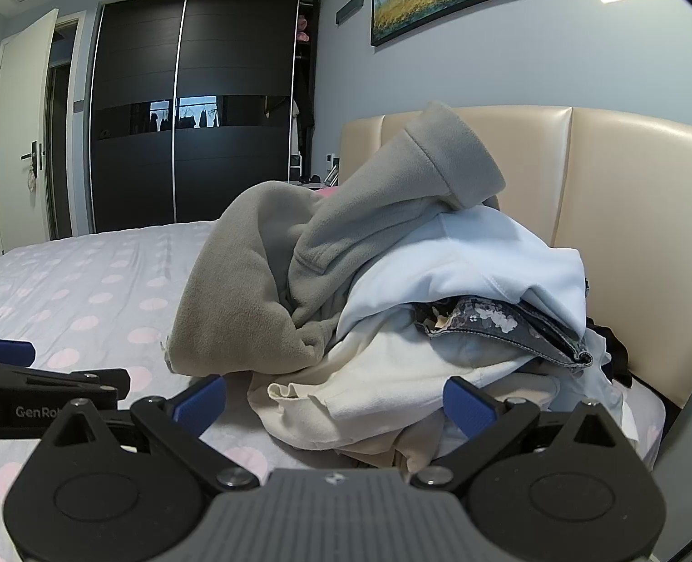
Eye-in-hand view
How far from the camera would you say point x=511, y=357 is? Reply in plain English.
26.6 centimeters, roughly.
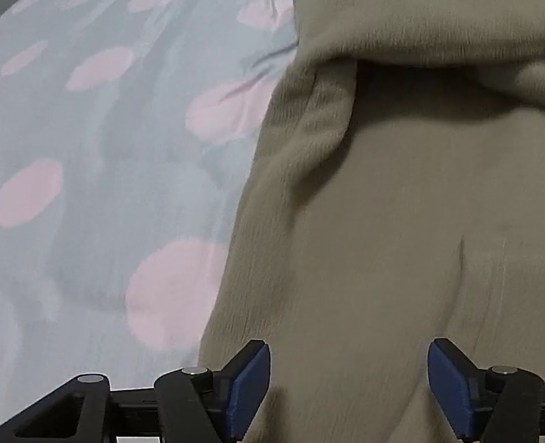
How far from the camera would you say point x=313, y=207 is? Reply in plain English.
26.5 centimeters, roughly.
